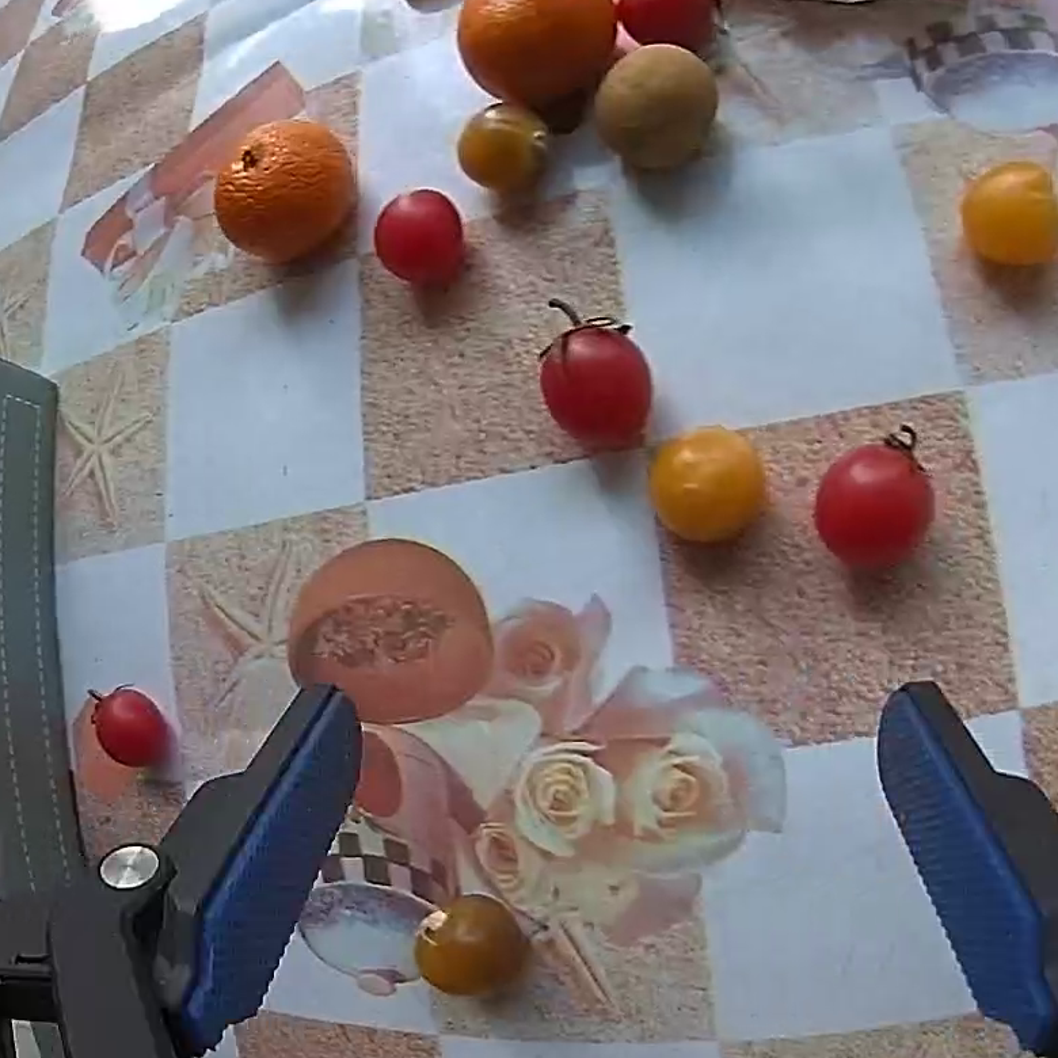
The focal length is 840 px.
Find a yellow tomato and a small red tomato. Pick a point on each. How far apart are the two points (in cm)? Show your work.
Yellow tomato: pixel (708, 475), depth ≈ 14.9 cm
Small red tomato: pixel (875, 493), depth ≈ 14.0 cm
Difference in the image plane ≈ 2.8 cm
Depth difference = 14.9 - 14.0 = 0.9 cm
Straight-line distance = √(difference in the image plane² + depth difference²) = √(2.8² + 0.9²) = 2.9 cm
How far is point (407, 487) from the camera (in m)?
0.183
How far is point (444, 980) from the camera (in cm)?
14.3
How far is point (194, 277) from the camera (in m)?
0.214
